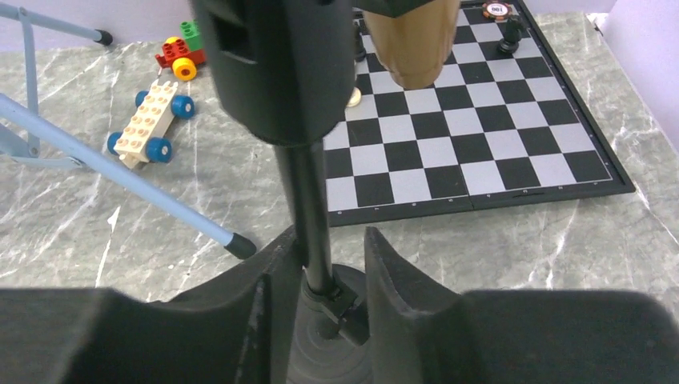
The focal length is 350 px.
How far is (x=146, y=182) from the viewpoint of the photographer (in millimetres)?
277

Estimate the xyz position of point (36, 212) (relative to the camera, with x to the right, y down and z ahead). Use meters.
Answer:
(-0.331, 0.024, 0.367)

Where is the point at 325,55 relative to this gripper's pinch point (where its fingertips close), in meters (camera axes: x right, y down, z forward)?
(0.001, -0.048, -0.074)

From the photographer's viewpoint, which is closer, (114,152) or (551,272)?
(551,272)

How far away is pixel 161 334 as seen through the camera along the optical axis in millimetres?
40

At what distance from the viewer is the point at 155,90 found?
1.334 ft

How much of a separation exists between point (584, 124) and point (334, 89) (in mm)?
393

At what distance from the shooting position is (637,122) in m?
0.394

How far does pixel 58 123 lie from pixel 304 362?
424mm

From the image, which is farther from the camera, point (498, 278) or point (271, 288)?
point (498, 278)

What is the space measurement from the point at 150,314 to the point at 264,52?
0.053m

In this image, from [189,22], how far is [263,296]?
18.40 inches

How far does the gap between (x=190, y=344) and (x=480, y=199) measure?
32.1cm

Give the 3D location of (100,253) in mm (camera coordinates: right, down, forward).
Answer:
(-243, 62, 341)

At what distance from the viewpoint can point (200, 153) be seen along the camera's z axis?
39.6 centimetres

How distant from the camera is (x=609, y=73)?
0.434 m

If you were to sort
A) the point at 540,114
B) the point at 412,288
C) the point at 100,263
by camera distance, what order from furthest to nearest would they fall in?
the point at 540,114 > the point at 100,263 > the point at 412,288

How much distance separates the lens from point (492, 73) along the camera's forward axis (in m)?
0.412

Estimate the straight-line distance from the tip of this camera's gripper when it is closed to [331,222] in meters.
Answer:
0.176

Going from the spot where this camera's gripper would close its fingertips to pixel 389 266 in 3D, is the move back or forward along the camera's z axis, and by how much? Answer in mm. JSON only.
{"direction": "back", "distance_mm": 52}

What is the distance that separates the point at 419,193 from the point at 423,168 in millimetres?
29

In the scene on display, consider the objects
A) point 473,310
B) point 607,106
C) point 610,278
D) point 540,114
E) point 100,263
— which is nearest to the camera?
point 473,310

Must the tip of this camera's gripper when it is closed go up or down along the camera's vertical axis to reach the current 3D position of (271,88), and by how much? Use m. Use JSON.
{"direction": "up", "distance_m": 0.041}

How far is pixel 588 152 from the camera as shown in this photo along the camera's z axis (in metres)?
0.352

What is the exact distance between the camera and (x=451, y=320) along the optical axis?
3.3 centimetres

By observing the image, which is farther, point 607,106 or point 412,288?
point 607,106

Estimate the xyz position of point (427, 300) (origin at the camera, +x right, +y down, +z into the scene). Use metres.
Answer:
(0.017, 0.023, 0.072)
